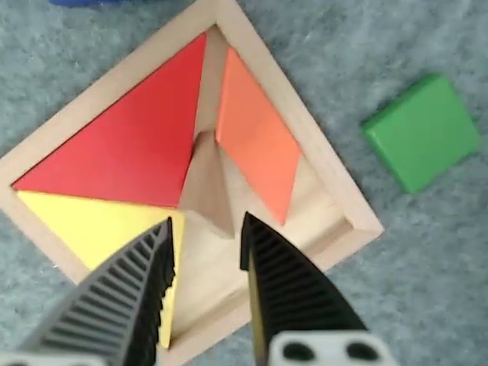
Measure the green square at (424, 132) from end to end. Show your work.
Real size ≈ 3.5 cm
Edge pixels: (399, 97), (449, 167)
Size in the image = √((449 − 399)² + (167 − 97)²) = 86 px
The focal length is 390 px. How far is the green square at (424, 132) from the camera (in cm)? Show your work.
Depth = focal length × real size / size in the image = 390 × 3.5 / 86 = 15.9 cm
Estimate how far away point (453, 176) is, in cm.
16.4
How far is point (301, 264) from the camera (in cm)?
10.2
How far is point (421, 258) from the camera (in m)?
0.176
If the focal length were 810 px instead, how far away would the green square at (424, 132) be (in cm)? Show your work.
Depth = focal length × real size / size in the image = 810 × 3.5 / 86 = 33.0 cm
